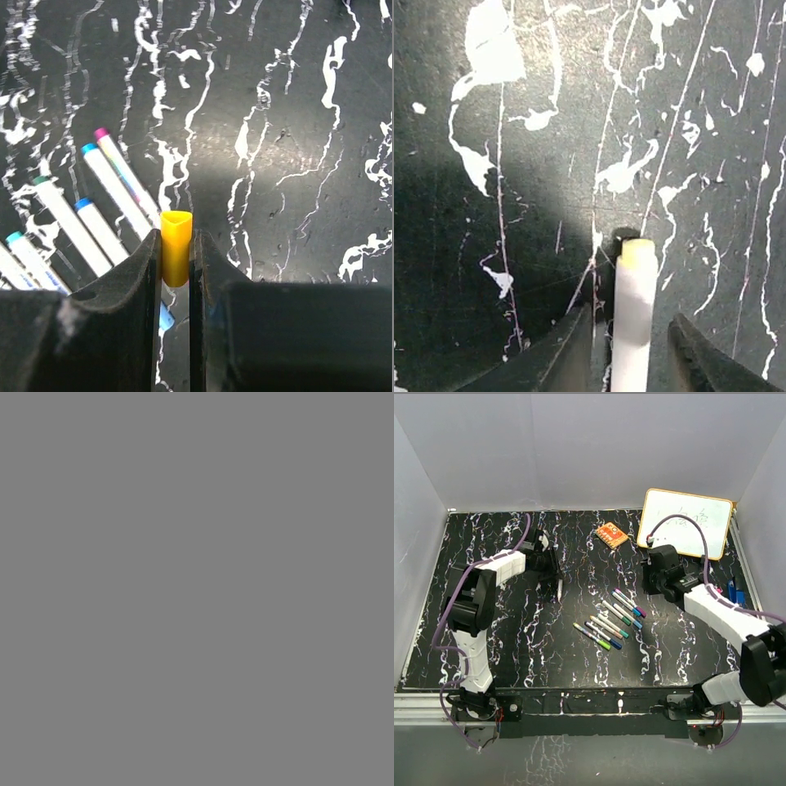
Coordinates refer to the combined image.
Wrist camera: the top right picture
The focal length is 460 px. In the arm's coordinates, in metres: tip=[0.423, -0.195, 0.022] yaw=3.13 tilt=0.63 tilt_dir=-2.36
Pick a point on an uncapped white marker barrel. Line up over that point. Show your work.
Uncapped white marker barrel: at (631, 375)
Going straight down, the gripper lands at: (627, 318)
Gap right in the image ≈ 0.001 m
Gap up in the image ≈ -0.023 m
Image right, in the arm's axes = (cos(yaw), sin(yaw)) = (cos(3.13), sin(3.13)) = (-1.000, 0.012)
Image up, in the arm's axes = (-sin(yaw), cos(yaw)) = (-0.012, -1.000)
Move = gap right · image right + gap up · image up = 0.001 · (-1.000, 0.012) + (-0.023) · (-0.012, -1.000) = (-0.001, 0.023) m
Target = tip + move = (0.423, -0.195) + (-0.001, 0.023) = (0.422, -0.172) m
Distance to move = √((-0.001)² + 0.023²) = 0.023 m
Lined up already (within 0.02 m)? 0.023 ≥ 0.02, so no
